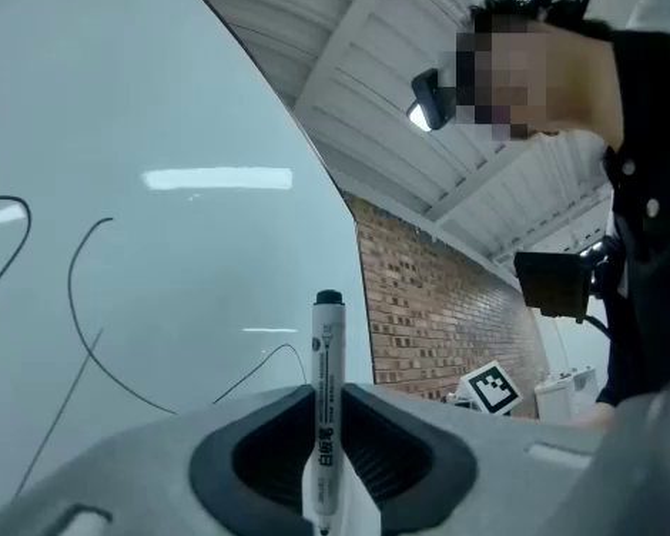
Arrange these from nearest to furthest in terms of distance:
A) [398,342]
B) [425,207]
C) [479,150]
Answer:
1. [398,342]
2. [479,150]
3. [425,207]

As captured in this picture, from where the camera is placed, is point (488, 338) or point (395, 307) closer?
point (395, 307)

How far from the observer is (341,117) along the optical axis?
58.74 inches

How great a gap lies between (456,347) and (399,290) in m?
0.791

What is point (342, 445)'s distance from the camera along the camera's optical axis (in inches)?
3.45

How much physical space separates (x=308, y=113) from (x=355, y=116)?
0.372 m

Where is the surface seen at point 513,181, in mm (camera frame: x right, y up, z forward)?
(2013, 1013, 1969)

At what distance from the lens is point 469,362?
1664 millimetres

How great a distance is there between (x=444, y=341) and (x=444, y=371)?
24.9 cm

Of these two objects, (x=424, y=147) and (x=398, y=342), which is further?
(x=424, y=147)

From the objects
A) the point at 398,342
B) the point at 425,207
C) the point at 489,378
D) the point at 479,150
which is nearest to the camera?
the point at 489,378

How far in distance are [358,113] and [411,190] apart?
1.007 m

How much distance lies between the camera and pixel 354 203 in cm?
172.4

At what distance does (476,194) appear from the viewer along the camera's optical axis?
1999 mm

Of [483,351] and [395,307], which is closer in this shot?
[395,307]

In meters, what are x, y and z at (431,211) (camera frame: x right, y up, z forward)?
(1.140, 0.682, 2.422)

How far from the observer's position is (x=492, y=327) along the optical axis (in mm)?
2300

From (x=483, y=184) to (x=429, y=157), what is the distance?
2.095ft

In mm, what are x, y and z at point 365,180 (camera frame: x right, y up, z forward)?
(297, 854, 2018)

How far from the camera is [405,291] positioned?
1547 millimetres

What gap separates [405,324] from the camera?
137.4 cm

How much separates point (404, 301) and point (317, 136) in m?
1.453

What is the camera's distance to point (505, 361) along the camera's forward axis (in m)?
2.177
